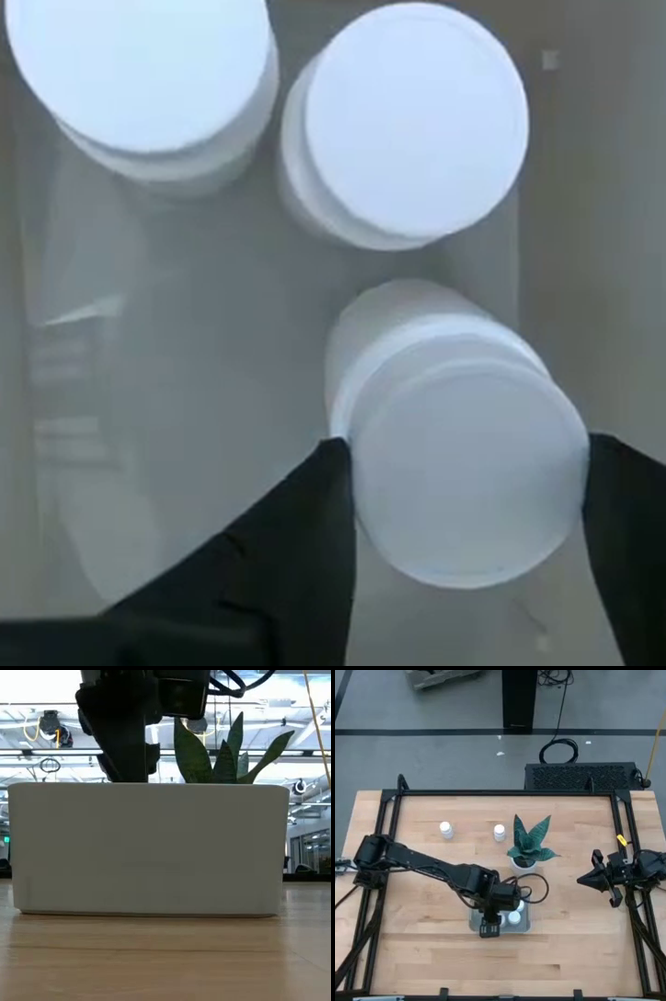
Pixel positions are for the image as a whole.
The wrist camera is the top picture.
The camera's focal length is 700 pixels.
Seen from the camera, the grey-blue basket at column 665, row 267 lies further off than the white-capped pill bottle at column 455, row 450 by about 3.7 cm.
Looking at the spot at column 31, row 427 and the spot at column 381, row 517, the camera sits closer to the spot at column 381, row 517.
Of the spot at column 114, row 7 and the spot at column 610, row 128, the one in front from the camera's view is the spot at column 114, row 7.
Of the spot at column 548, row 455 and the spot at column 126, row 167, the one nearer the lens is the spot at column 548, row 455.
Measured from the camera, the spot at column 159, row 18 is 10.1 cm away.
